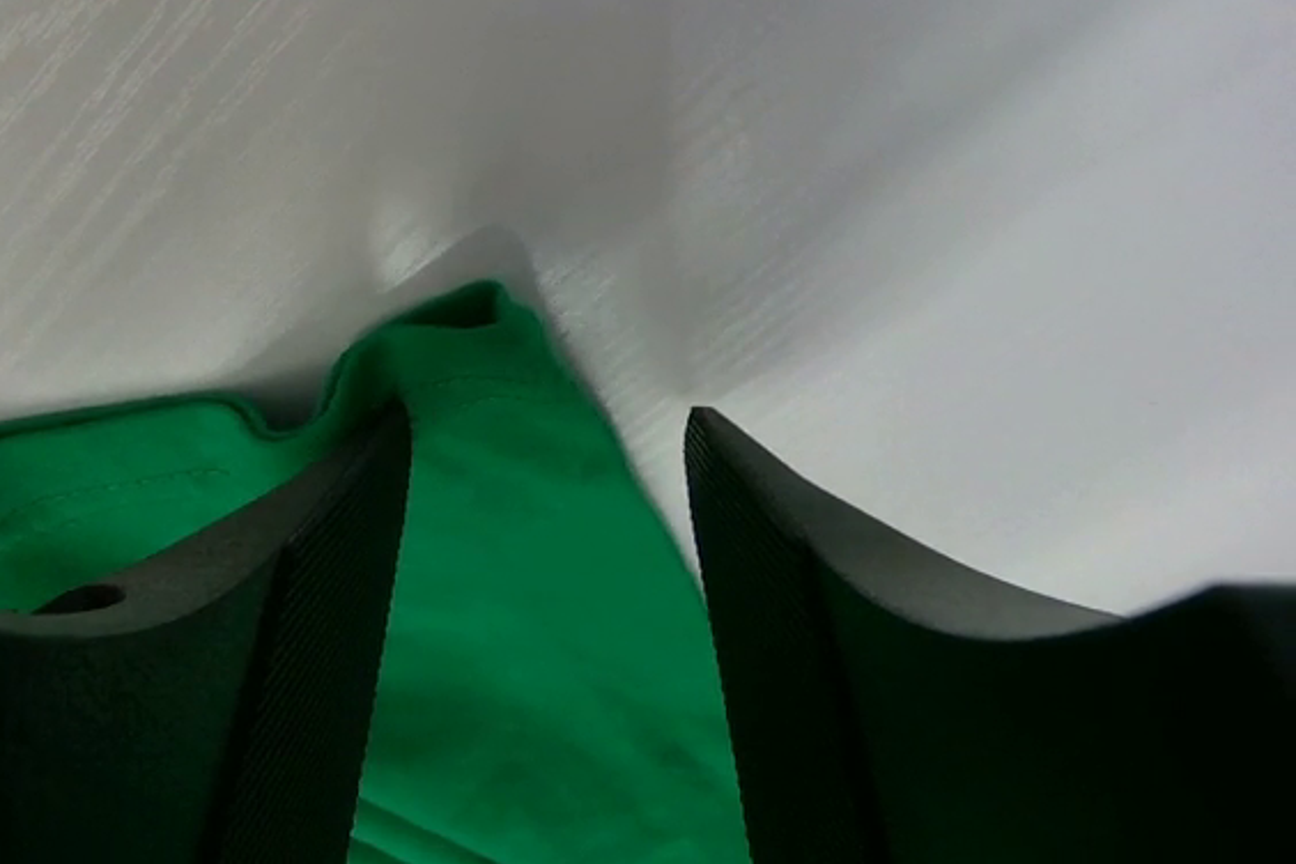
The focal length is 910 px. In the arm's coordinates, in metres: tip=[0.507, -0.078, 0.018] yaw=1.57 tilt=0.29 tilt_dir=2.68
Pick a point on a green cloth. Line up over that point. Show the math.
Green cloth: pixel (548, 727)
Going straight down, the gripper lands at: (542, 427)
Gap right in the image ≈ 0.000 m
Gap up in the image ≈ -0.087 m
Image right, in the arm's axes = (cos(yaw), sin(yaw)) = (cos(1.57), sin(1.57)) = (0.001, 1.000)
Image up, in the arm's axes = (-sin(yaw), cos(yaw)) = (-1.000, 0.001)
Move = gap right × image right + gap up × image up = 0.000 × (0.001, 1.000) + (-0.087) × (-1.000, 0.001) = (0.087, 0.000) m
Target = tip + move = (0.507, -0.078) + (0.087, 0.000) = (0.594, -0.078) m
Length of the move = √(0.087² + 0.000²) = 0.087 m
Lined up before the move (within 0.02 m)? 0.087 ≥ 0.02, so no
